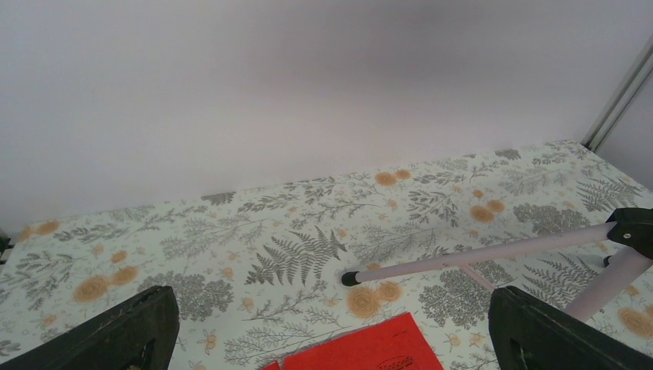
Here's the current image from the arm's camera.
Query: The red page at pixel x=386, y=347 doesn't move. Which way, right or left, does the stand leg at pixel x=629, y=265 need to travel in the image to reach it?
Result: Left
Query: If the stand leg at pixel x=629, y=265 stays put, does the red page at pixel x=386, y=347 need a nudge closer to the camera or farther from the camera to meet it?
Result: Closer
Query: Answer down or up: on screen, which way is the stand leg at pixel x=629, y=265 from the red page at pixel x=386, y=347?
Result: Up
